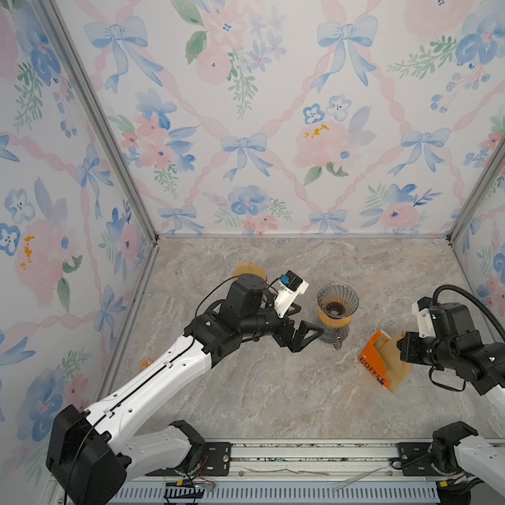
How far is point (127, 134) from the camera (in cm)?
96.3
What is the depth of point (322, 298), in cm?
87.2
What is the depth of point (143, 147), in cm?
99.8
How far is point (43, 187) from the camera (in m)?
0.70
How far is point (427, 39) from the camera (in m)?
0.79
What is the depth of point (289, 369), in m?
0.91
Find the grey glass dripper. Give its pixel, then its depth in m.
(336, 300), 0.906 m
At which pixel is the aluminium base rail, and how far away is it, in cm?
(273, 472), 74.2 cm
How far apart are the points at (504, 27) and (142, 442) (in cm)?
120.1
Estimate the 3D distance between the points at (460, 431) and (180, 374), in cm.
59.2
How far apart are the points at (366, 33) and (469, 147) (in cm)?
49.1
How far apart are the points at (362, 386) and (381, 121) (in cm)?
78.1
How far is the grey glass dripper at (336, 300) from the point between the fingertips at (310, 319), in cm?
20.1
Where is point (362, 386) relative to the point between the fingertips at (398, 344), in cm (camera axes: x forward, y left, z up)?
9.2, 6.9, -14.1
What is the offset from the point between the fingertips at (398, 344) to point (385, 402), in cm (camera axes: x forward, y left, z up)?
6.3, 1.3, -17.2
